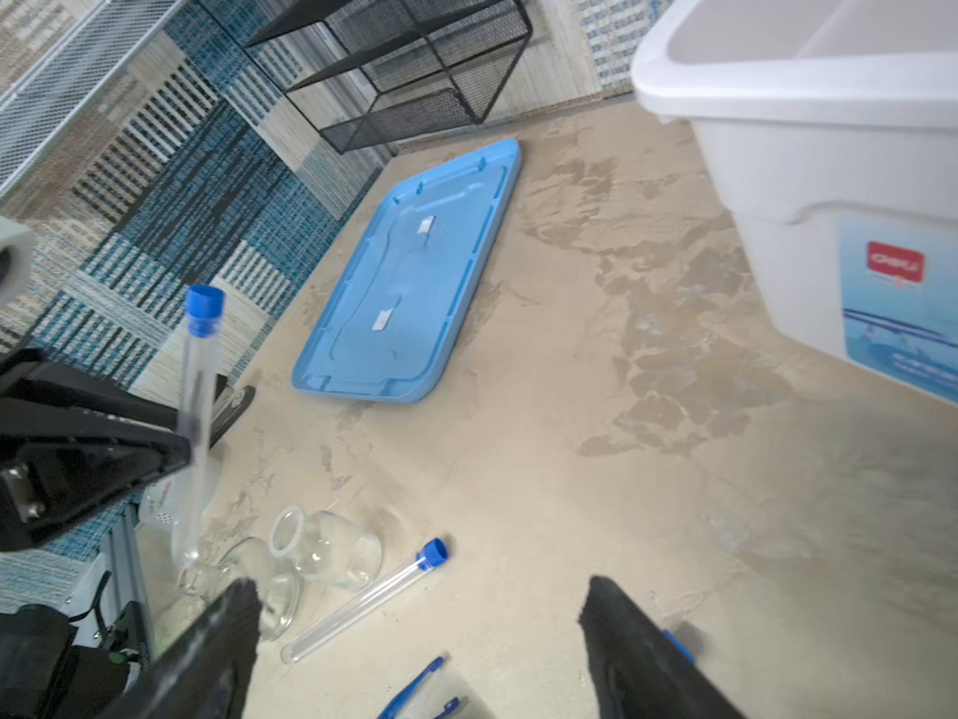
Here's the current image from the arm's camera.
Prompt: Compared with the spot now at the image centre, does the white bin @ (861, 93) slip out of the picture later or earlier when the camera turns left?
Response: earlier

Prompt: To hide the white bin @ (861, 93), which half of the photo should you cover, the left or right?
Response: right

